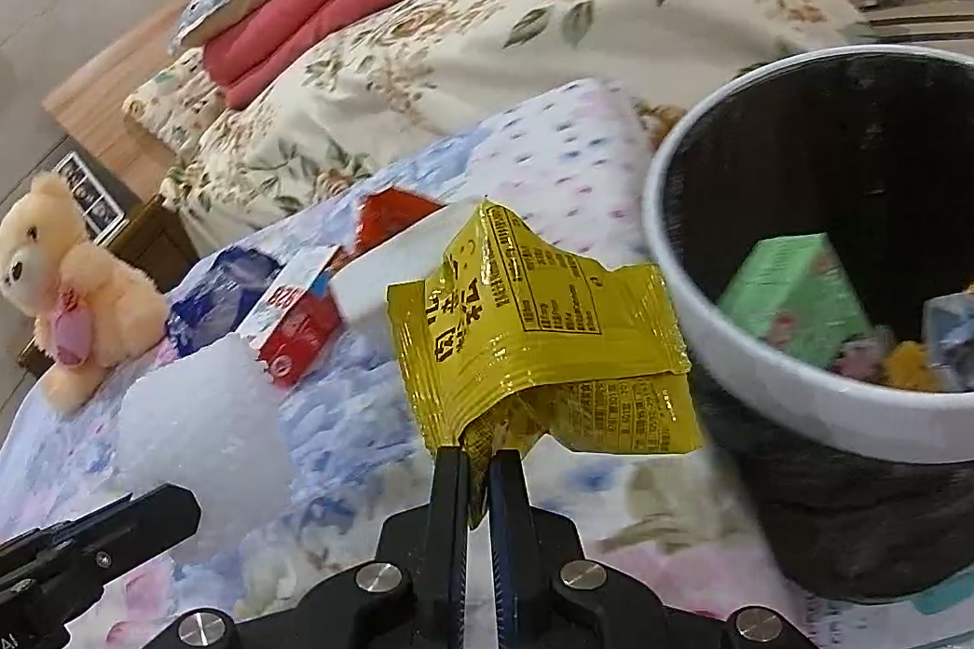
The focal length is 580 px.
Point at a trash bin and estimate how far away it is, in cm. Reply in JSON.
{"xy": [941, 170], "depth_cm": 20.5}
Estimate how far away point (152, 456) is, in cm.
16.9
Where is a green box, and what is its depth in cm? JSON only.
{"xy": [791, 296], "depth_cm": 16.8}
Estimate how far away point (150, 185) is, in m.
1.355
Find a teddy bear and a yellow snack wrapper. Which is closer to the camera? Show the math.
Teddy bear: at (97, 312), depth ≈ 47.4 cm
Yellow snack wrapper: at (522, 338), depth ≈ 11.1 cm
Depths: 11.1 < 47.4
Answer: yellow snack wrapper
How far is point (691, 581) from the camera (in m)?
0.139
